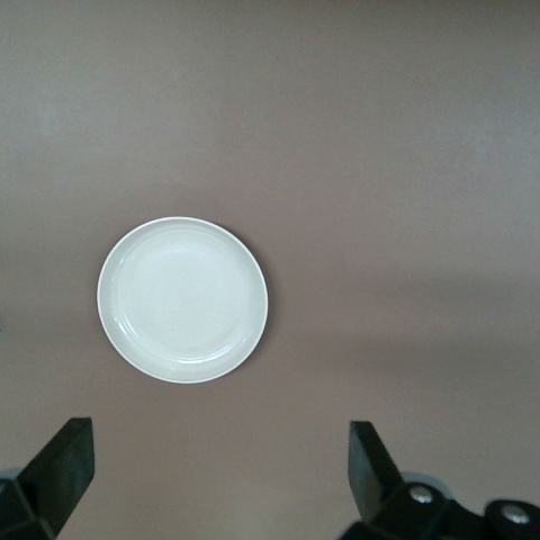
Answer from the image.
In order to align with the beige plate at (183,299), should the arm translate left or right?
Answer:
left
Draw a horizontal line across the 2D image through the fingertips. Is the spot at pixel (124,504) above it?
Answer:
no
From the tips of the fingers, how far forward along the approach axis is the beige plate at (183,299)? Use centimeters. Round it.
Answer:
approx. 36 cm
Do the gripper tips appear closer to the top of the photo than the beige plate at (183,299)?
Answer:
no
